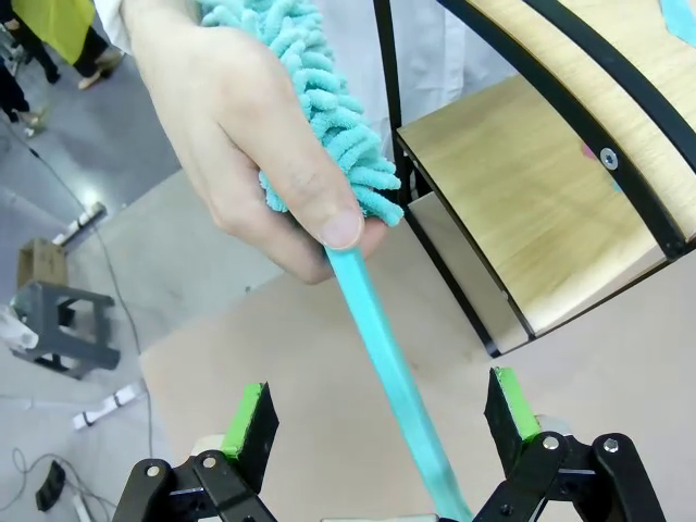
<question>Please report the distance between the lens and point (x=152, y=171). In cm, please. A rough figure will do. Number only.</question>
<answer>172</answer>
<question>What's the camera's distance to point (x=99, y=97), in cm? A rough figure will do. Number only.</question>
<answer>203</answer>
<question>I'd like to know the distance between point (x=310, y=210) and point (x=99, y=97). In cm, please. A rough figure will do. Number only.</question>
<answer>274</answer>
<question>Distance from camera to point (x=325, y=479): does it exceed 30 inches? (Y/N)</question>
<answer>N</answer>
